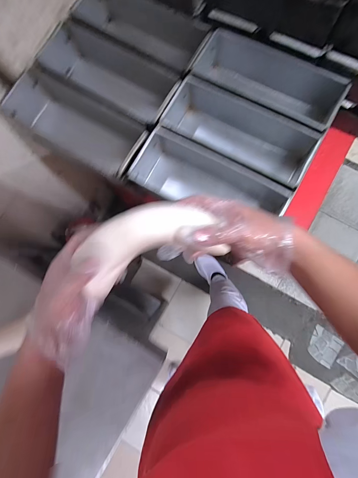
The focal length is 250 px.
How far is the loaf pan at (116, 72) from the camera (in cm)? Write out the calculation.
Endpoints: (51, 37), (164, 101)
True size ≈ 32.3 cm
Size in pixels = √((164 - 51)² + (101 - 37)²) = 130 px
Depth = focal length × true size / size in pixels = 250 × 32.3 / 130 = 62.1 cm
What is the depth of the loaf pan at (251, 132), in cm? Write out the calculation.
Endpoints: (174, 97), (308, 162)
True size ≈ 33.9 cm
Size in pixels = √((308 - 174)² + (162 - 97)²) = 149 px
Depth = focal length × true size / size in pixels = 250 × 33.9 / 149 = 56.9 cm
